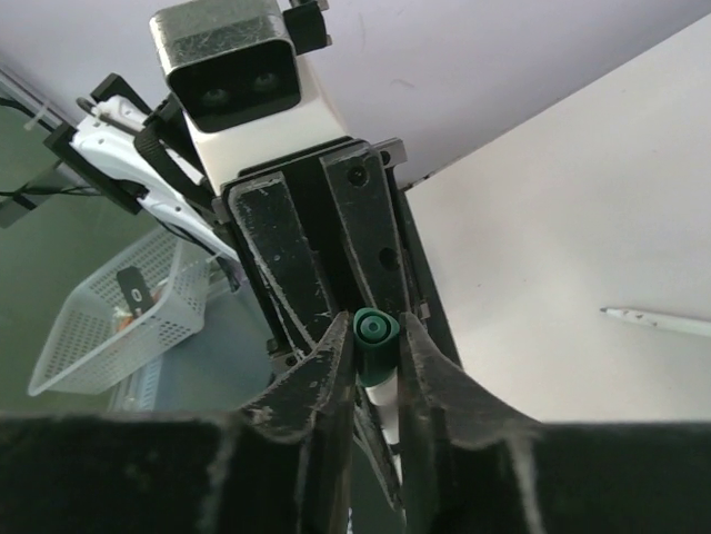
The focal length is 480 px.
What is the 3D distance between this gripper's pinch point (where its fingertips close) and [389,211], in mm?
47

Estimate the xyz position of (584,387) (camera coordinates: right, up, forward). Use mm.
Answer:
(210, -110, 424)

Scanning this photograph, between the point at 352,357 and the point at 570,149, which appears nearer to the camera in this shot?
the point at 352,357

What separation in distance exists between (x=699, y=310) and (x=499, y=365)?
18.7 cm

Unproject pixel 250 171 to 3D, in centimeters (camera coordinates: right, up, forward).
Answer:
(-4.0, 3.7, 18.8)

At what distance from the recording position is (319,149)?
19.0 centimetres

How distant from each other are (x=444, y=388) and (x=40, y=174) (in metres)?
0.81

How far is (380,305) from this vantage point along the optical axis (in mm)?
174

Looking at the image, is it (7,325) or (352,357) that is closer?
(352,357)

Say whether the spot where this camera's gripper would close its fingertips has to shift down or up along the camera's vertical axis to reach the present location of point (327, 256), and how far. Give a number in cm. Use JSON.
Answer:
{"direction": "up", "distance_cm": 2.1}

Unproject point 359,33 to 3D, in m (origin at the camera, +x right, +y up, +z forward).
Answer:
(0.006, 0.310, 0.636)

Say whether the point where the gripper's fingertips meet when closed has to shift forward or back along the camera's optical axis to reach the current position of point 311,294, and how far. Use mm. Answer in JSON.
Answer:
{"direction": "forward", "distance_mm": 25}

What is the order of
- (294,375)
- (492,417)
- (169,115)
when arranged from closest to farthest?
(492,417), (294,375), (169,115)

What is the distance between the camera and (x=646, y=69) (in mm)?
593

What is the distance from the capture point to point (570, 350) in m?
0.45

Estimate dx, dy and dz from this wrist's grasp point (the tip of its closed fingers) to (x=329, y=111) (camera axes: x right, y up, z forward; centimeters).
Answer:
(-1.7, 7.9, 4.2)

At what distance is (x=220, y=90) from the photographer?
166 millimetres

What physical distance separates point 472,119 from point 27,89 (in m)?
0.62

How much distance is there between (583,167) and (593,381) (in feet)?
0.89

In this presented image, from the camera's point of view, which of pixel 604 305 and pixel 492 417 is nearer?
pixel 492 417

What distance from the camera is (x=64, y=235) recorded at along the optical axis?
3.612 ft

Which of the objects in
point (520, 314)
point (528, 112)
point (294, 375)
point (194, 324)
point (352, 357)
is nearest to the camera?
point (294, 375)

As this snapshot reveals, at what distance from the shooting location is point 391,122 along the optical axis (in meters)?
0.73

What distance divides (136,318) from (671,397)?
2.450ft

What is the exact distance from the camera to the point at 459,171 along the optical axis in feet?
2.27

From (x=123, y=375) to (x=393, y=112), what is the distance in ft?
2.11

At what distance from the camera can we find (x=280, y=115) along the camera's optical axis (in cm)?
18.8
